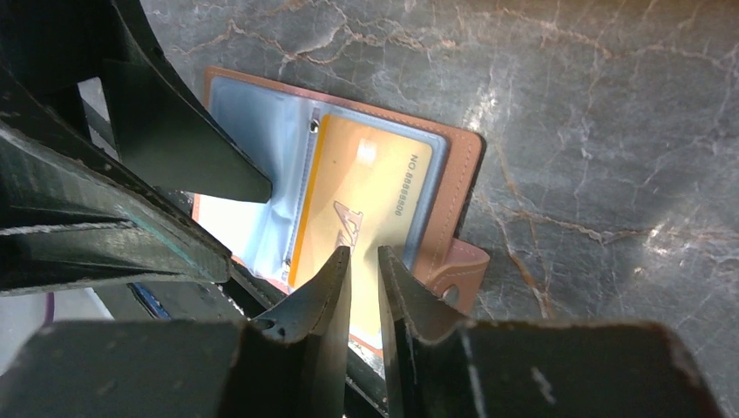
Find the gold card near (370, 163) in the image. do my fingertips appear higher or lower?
Lower.
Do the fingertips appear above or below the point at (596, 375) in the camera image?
Above.
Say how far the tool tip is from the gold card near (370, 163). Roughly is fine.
4 centimeters.
